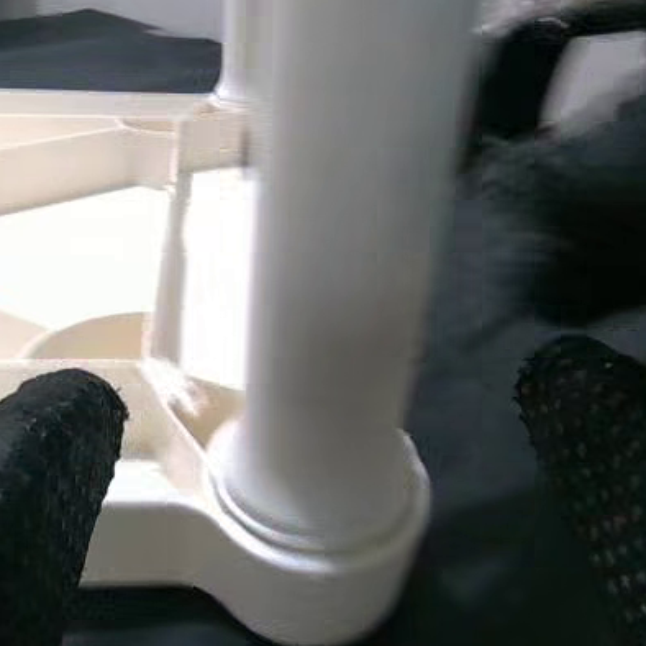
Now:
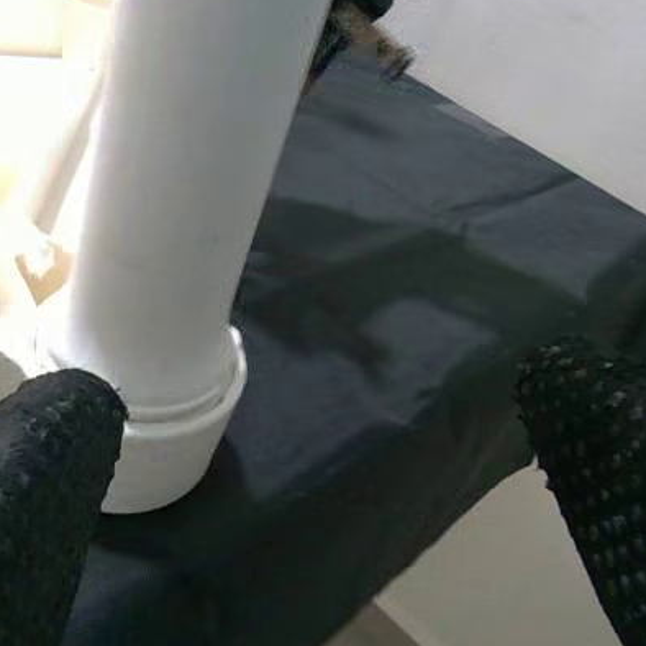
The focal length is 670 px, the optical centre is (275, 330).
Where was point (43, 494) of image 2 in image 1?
on the gripper
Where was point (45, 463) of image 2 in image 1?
on the gripper
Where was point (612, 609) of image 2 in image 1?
on the gripper
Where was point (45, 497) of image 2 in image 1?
on the gripper
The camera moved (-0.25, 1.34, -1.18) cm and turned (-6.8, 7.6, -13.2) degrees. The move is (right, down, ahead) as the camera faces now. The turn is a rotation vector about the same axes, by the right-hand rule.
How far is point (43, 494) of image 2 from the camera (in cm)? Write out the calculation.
Match in image 1: it moves with the camera, so can't triangulate
Depth ≈ 7.0 cm
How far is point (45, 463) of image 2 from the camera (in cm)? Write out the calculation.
Match in image 1: it moves with the camera, so can't triangulate
Depth ≈ 7.2 cm
